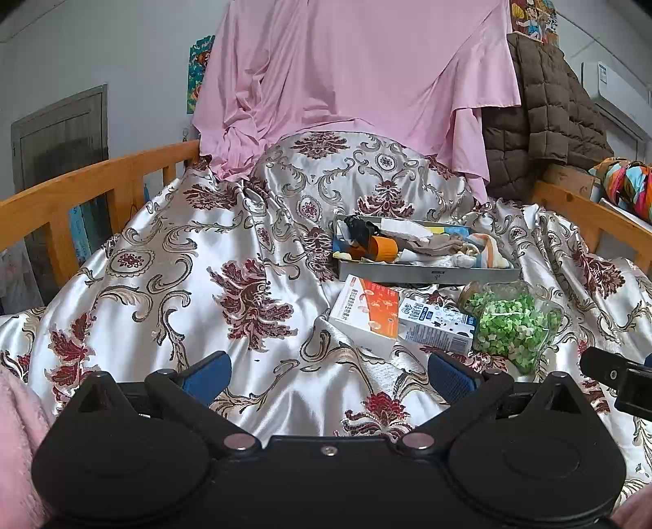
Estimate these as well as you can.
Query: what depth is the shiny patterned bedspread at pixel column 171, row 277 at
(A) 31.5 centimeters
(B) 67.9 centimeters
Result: A
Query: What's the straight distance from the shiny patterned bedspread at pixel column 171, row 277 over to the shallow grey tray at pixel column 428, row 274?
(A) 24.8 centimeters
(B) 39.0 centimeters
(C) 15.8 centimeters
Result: B
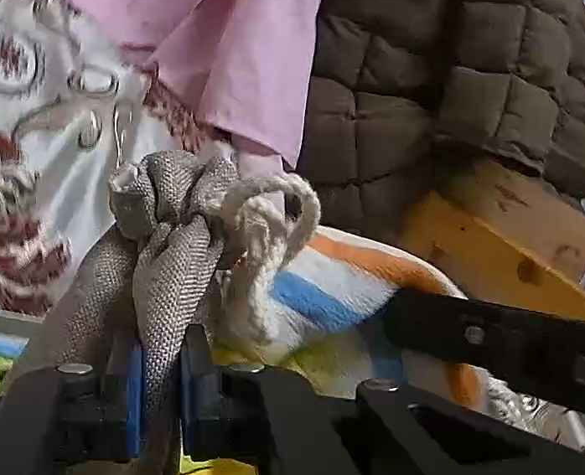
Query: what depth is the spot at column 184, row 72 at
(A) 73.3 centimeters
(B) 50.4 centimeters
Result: A
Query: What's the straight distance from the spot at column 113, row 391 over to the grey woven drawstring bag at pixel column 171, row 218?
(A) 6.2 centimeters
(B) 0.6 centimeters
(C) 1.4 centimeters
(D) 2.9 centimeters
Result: A
